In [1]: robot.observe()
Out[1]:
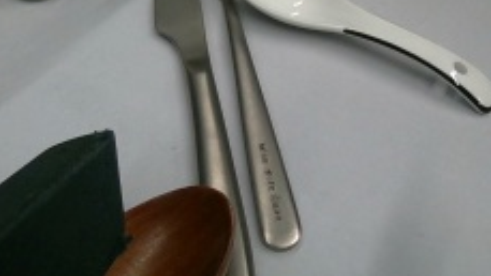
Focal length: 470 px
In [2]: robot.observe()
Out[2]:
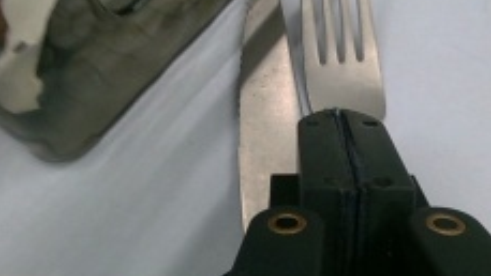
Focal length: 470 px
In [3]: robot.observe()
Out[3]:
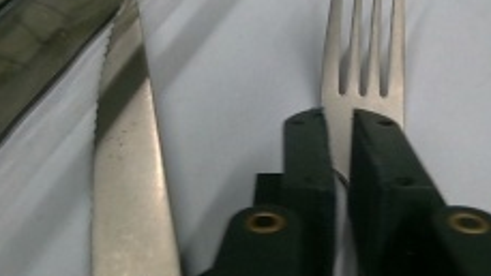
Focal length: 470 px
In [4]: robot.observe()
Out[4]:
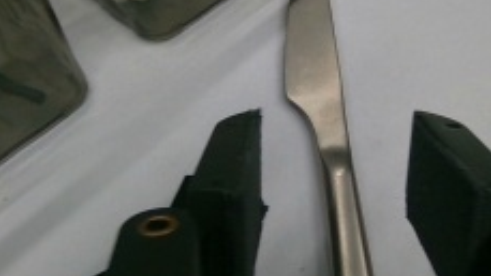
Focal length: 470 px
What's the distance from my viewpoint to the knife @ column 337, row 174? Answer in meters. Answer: Approximately 0.147 metres
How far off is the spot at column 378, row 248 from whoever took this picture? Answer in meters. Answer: Approximately 0.138 metres
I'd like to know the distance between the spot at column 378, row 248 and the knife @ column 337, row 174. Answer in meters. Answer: Approximately 0.026 metres
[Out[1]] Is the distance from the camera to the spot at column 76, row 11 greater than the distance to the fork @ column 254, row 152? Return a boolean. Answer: True
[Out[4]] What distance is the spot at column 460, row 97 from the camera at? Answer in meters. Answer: Approximately 0.168 metres
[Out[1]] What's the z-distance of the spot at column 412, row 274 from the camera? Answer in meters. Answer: Approximately 0.140 metres
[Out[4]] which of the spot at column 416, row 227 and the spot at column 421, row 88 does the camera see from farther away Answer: The spot at column 421, row 88
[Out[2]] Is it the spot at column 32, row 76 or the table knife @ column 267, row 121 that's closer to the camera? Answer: The spot at column 32, row 76
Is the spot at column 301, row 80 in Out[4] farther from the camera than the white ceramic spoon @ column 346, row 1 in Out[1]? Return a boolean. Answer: False
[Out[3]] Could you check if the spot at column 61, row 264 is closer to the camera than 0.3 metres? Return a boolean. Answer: True
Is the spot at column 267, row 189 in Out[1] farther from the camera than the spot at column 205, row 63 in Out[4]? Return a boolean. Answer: False
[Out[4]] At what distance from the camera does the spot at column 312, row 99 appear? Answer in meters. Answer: Approximately 0.167 metres
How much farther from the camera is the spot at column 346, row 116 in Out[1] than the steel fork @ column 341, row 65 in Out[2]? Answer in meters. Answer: 0.033 metres
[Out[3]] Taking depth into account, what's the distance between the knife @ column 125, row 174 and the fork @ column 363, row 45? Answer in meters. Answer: Approximately 0.074 metres
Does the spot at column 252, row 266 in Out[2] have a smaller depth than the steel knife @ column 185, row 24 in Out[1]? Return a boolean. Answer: True
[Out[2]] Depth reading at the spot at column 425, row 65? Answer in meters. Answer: Approximately 0.143 metres
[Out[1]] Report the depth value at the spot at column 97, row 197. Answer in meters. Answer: Approximately 0.079 metres
